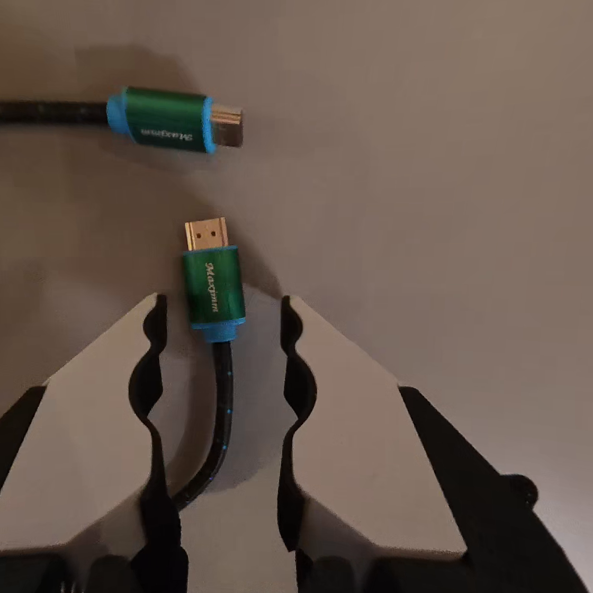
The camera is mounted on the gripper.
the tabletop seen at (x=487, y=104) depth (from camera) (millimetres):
165
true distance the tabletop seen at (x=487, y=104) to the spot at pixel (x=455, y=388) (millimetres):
101
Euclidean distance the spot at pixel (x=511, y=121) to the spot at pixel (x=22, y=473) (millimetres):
180
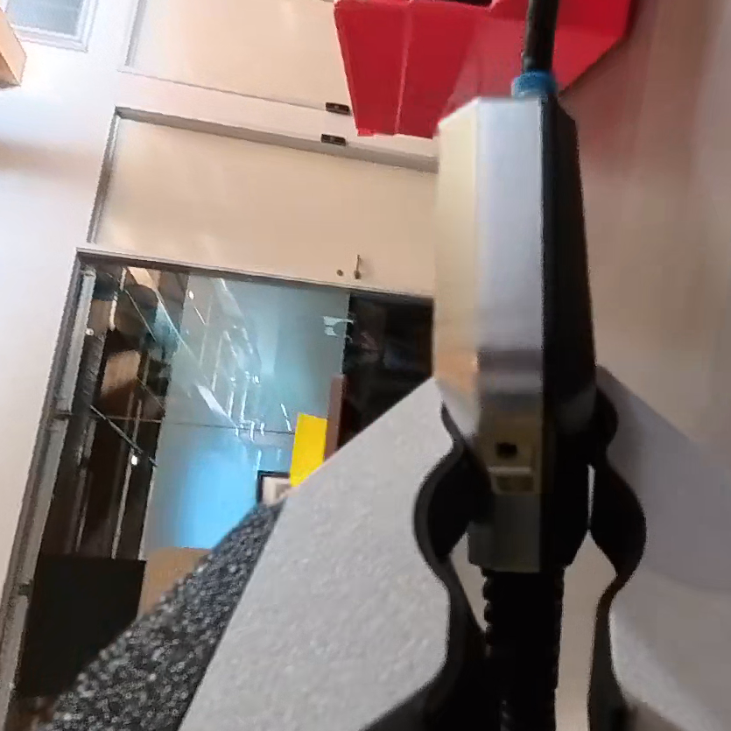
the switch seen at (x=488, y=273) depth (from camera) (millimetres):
81
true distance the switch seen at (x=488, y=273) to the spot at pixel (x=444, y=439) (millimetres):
35
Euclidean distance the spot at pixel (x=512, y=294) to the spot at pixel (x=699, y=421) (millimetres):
108
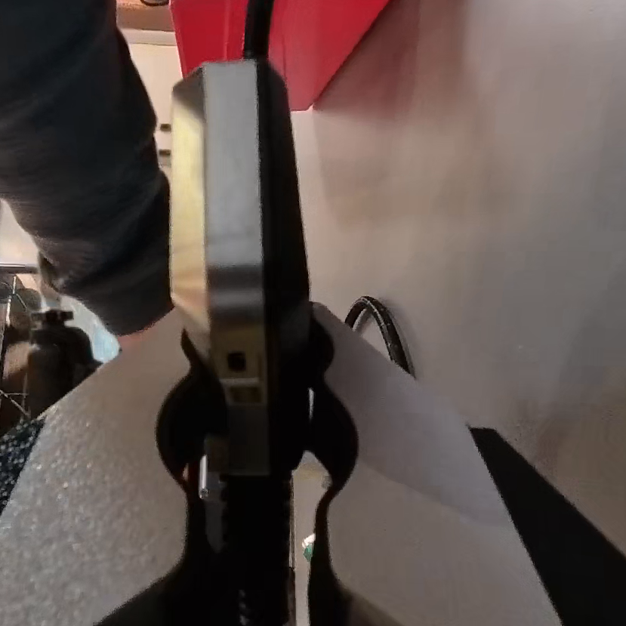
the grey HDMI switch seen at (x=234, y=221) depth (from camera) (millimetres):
81
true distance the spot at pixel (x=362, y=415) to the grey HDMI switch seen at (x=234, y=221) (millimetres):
37
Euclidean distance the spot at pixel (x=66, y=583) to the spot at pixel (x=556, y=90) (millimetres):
157
